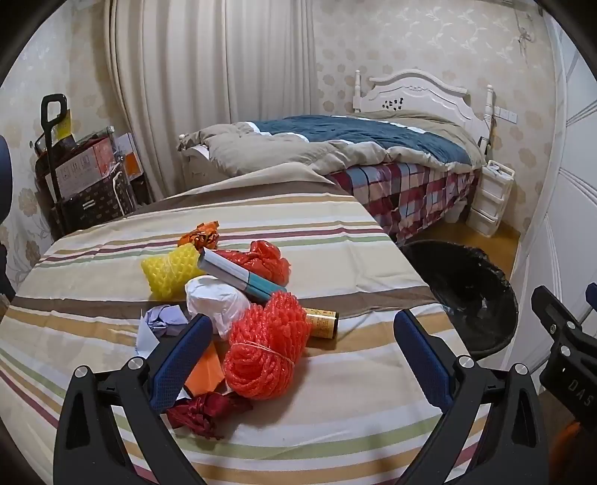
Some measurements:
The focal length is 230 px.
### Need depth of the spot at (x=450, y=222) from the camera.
Around 156.1 centimeters.

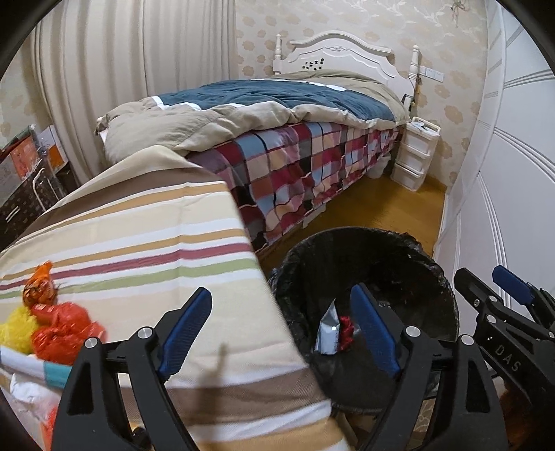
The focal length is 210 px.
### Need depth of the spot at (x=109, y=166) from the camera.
Around 40.7 centimeters.

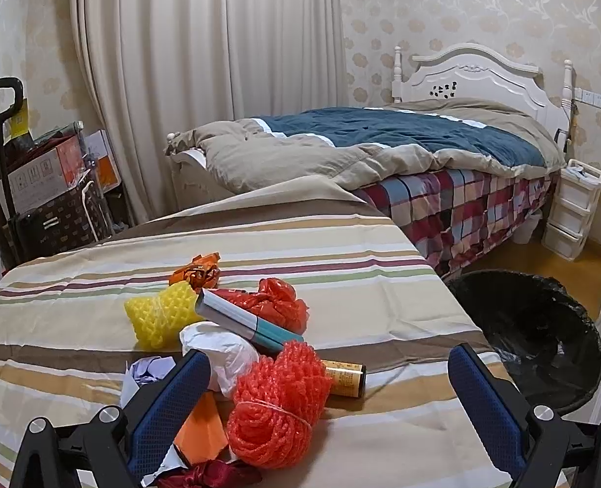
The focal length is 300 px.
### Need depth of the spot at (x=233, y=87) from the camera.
Around 186.1 centimeters.

